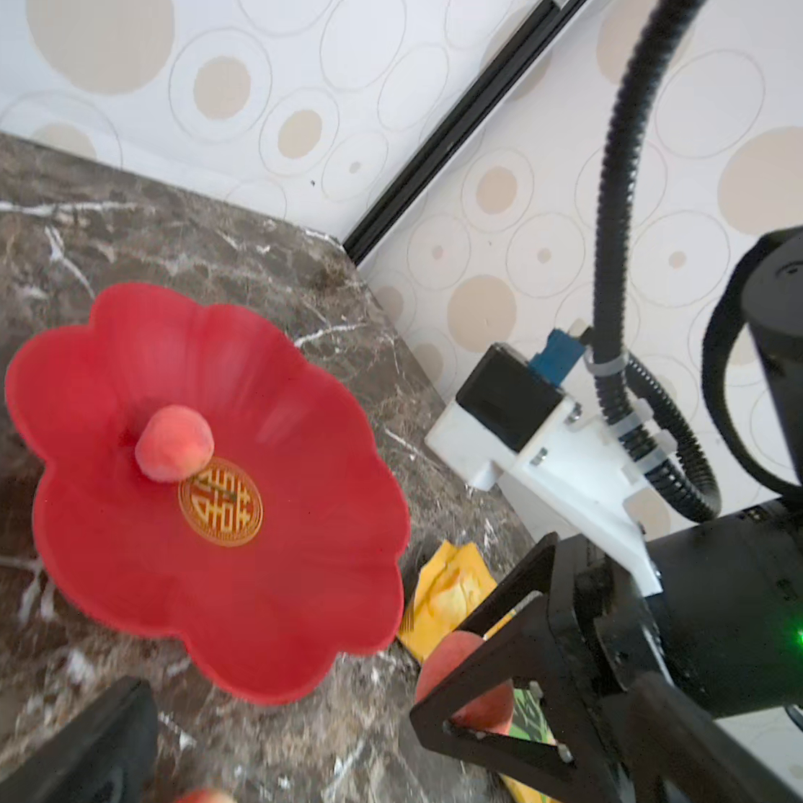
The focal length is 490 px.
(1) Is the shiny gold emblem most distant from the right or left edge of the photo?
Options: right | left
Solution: right
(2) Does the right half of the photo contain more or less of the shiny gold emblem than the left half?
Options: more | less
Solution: less
